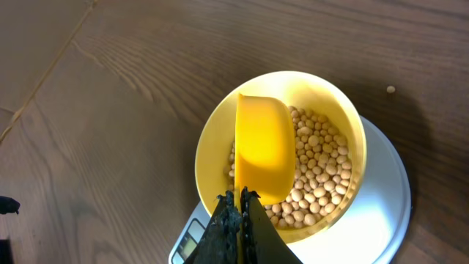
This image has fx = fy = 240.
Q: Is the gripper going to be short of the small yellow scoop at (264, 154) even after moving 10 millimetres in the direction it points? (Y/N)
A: Y
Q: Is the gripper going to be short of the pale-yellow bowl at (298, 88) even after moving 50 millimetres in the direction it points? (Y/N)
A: Y
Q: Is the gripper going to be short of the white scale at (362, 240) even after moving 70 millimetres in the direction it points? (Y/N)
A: N
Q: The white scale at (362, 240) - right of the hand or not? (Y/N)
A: Y
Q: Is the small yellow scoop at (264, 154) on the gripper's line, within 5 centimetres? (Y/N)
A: Y
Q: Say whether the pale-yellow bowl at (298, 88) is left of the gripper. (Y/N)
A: N
